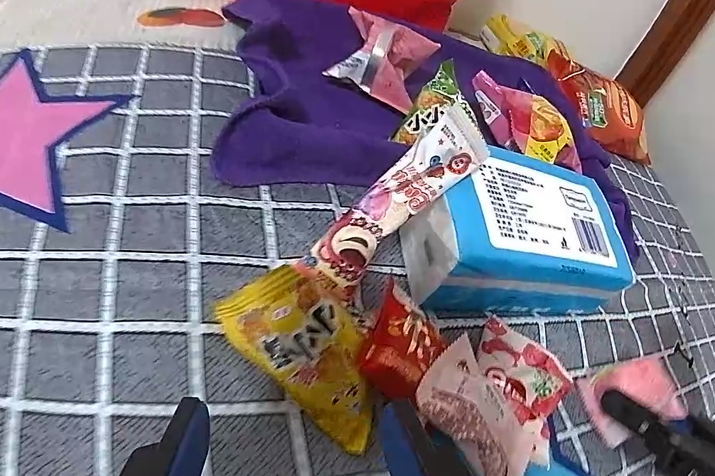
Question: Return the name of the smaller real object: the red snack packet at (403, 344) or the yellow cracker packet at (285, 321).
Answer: red snack packet

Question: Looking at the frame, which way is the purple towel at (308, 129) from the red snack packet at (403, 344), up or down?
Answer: up

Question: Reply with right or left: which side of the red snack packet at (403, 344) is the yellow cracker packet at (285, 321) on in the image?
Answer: left

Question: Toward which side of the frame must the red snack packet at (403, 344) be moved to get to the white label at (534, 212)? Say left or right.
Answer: right

